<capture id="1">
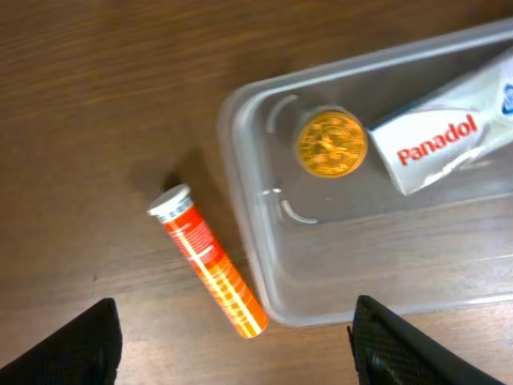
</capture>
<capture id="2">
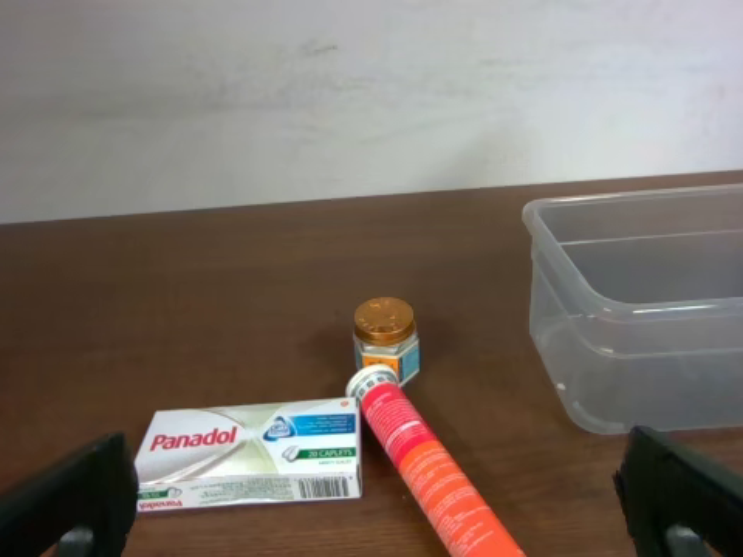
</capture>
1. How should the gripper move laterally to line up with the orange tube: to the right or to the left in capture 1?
left
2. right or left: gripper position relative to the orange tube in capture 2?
left
